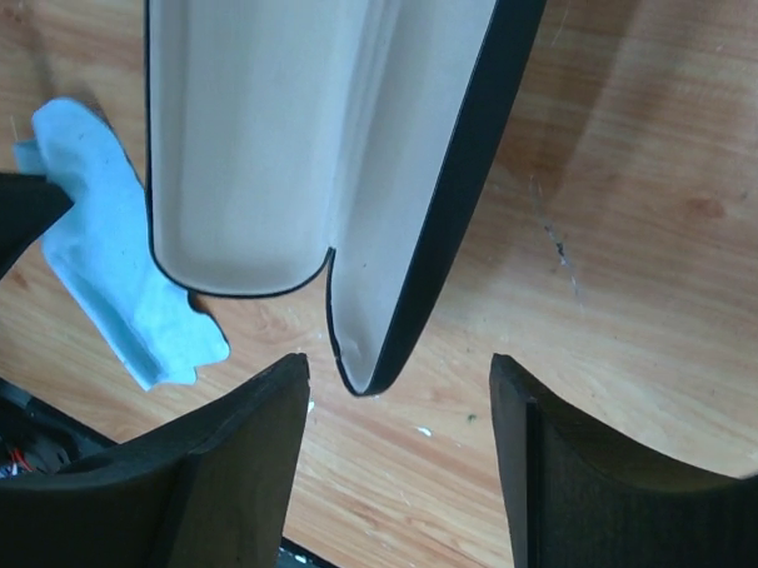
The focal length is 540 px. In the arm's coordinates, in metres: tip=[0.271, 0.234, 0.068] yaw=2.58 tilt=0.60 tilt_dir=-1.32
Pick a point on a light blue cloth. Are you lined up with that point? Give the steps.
Light blue cloth: pixel (164, 338)
Going straight down, the gripper lands at: (405, 359)
Error right in the picture ≈ -0.169 m
Error up in the picture ≈ -0.062 m (measured in the arm's xy plane; from this camera angle, the point appears above the landing spot)
Picture right, in the arm's axes = (cos(yaw), sin(yaw)) = (cos(2.58), sin(2.58)) = (-0.846, 0.533)
Picture up, in the arm's axes = (-sin(yaw), cos(yaw)) = (-0.533, -0.846)
Move = error right * picture right + error up * picture up = -0.169 * (-0.846, 0.533) + (-0.062) * (-0.533, -0.846) = (0.176, -0.038) m
New position = tip + move = (0.271, 0.234) + (0.176, -0.038) = (0.447, 0.196) m
Length of the move = sqrt(0.176^2 + (-0.038)^2) = 0.180 m
Lined up (within 0.02 m)? 0.180 >= 0.02, so no
